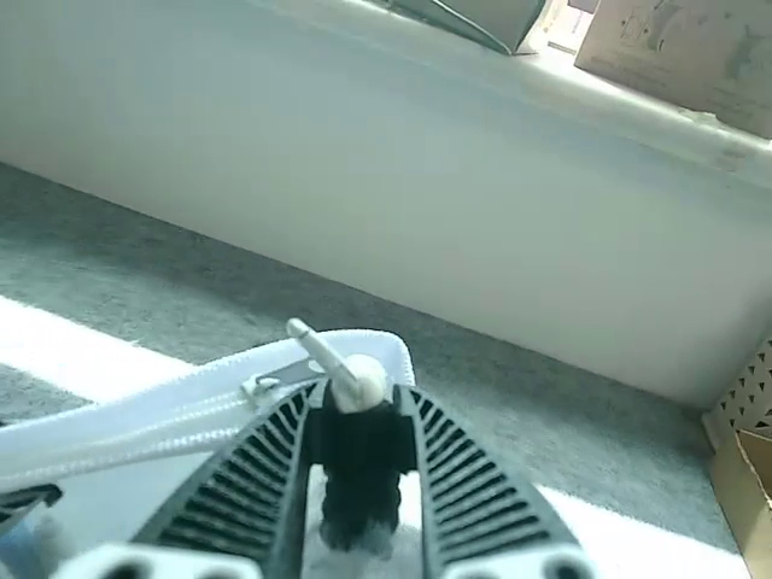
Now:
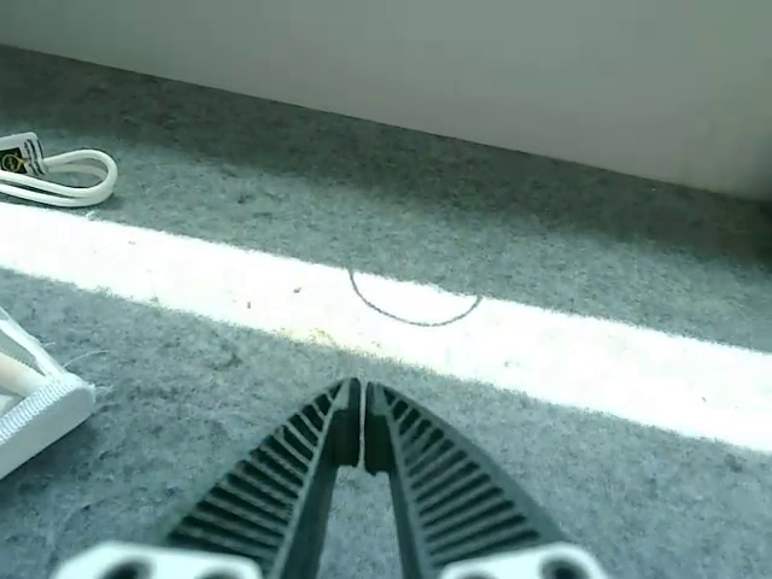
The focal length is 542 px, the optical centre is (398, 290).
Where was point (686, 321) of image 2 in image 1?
[611, 497]
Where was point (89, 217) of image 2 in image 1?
[134, 344]
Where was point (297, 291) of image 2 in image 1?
hidden
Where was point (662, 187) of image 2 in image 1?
[600, 380]
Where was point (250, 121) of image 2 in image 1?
[271, 281]
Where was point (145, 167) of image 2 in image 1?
[183, 307]
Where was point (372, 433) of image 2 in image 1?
on the gripper
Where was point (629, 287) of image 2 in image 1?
[565, 461]
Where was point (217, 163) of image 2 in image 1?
[240, 312]
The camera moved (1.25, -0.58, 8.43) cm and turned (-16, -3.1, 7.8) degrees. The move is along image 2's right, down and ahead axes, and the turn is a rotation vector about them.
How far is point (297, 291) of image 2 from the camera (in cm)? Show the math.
Same point in image 1: hidden, so can't triangulate
Estimated depth: about 33.1 cm
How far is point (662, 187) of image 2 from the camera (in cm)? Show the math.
Same point in image 1: (600, 380)
Lens distortion: small
Corrected for the turn = (600, 380) rotated by (16, 3.1, -7.8) degrees = (634, 197)
Shift in x = 634 - 662 = -28 px
Pixels from centre = 634 - 398 = 236 px
Depth = (focal length * move right - pixels from centre * move ahead) / shift = (542 * 1.25 - 236 * 8.43) / (-28) = (677.5 - 1989.48) / (-28) = -1311.98 / (-28) = 46.9 cm
